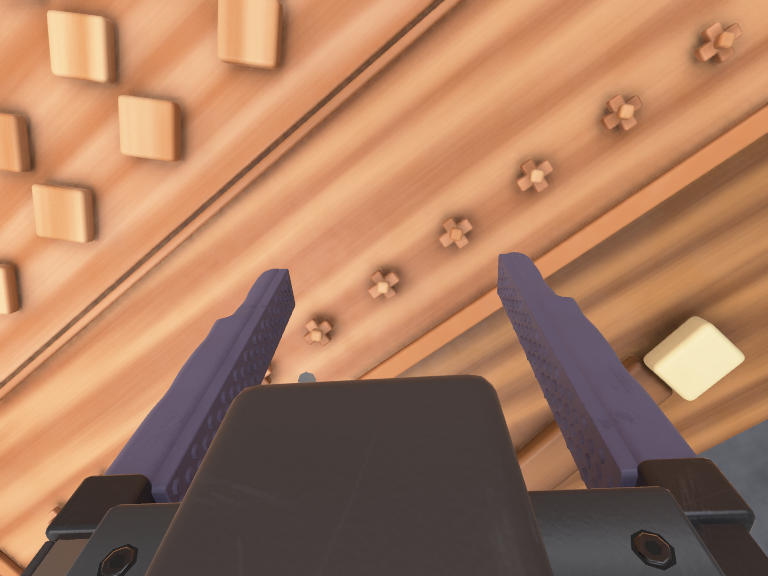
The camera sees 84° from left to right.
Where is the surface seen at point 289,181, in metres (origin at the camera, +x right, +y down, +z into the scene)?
(-0.078, -0.088, 0.353)

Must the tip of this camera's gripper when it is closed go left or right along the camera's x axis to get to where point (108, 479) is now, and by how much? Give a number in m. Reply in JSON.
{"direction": "left", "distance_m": 0.054}

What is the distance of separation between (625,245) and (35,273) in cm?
53.1

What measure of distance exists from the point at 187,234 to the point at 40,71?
6.54 inches

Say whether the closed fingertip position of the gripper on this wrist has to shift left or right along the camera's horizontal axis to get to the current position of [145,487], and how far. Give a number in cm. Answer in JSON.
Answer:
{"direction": "left", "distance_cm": 4.7}

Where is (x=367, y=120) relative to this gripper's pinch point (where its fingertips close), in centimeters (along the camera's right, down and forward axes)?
(-1.7, -12.9, 16.7)

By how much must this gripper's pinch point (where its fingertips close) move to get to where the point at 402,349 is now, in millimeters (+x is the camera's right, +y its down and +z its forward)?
(13, 58, 212)

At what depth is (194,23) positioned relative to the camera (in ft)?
1.052

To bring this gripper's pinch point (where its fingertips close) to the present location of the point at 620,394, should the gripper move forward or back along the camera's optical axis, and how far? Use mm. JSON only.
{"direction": "back", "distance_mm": 80}

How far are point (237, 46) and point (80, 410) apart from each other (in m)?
0.380

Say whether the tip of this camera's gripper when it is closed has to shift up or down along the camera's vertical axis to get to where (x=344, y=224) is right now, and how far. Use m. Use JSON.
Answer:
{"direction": "up", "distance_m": 0.050}

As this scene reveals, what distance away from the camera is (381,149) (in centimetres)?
34.1

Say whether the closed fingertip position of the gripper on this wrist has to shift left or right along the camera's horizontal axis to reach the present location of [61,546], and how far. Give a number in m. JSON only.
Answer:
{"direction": "left", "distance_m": 0.055}

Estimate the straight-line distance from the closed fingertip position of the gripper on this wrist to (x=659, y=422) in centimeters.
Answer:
10.4

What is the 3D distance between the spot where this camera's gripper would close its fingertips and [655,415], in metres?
0.103

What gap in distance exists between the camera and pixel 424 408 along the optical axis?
4.5cm

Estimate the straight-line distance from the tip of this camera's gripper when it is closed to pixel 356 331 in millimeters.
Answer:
223

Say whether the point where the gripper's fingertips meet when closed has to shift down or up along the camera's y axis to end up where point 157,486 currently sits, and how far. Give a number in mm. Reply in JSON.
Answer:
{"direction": "down", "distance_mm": 40}

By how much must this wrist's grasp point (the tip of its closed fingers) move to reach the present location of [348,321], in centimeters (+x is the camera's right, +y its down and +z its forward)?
(-3.6, 3.3, 21.5)

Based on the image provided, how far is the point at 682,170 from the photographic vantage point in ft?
1.052
